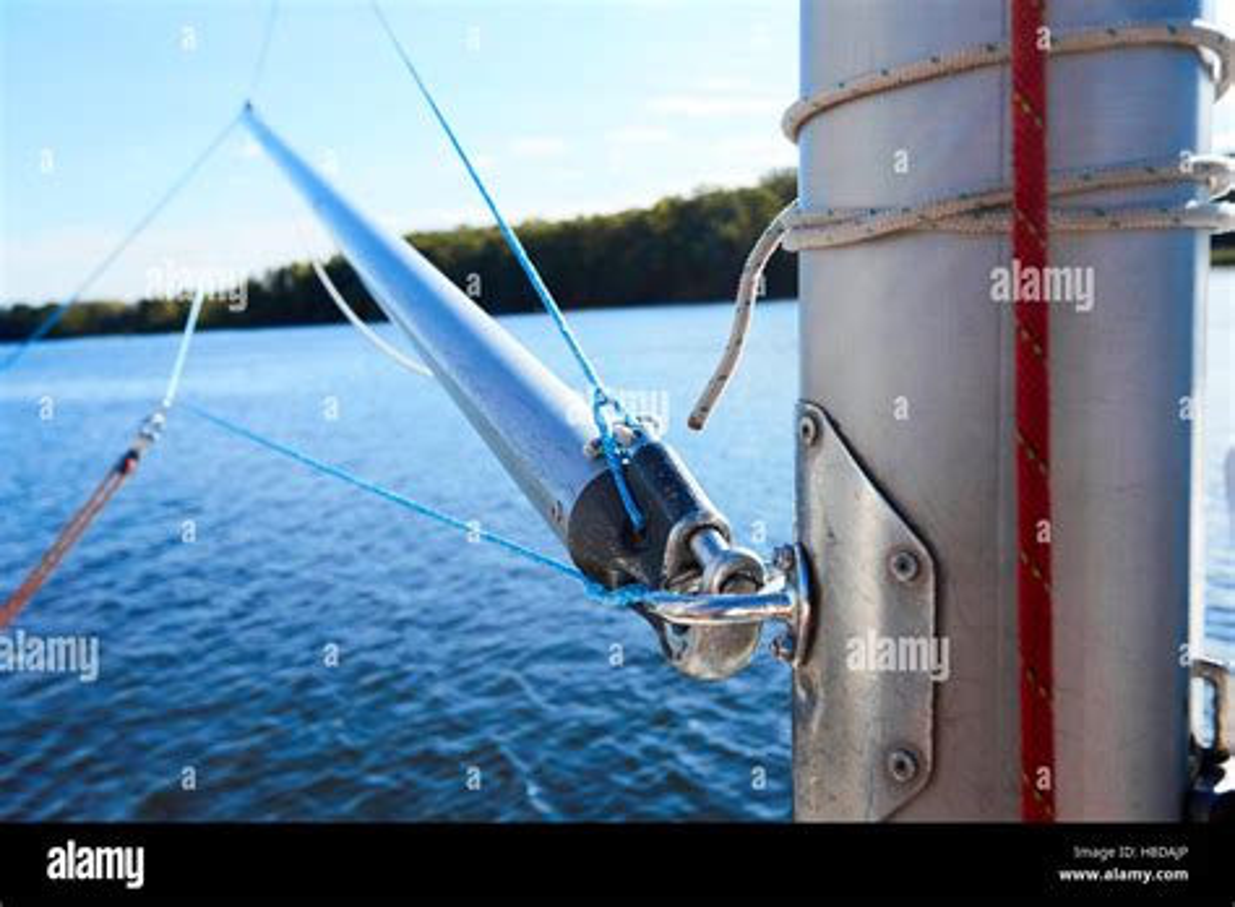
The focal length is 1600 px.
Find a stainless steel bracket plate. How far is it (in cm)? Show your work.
Location: (861, 642)
Opposite edges: (819, 407), (871, 819)
Size in the image = √((871 − 819)² + (819 − 407)²) = 415 px
True size ≈ 13.8 cm
Depth = focal length × true size / size in the image = 1600 × 13.8 / 415 = 53.2 cm
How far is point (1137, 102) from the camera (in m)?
0.49
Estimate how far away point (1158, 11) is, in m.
0.49
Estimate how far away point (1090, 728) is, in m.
0.51
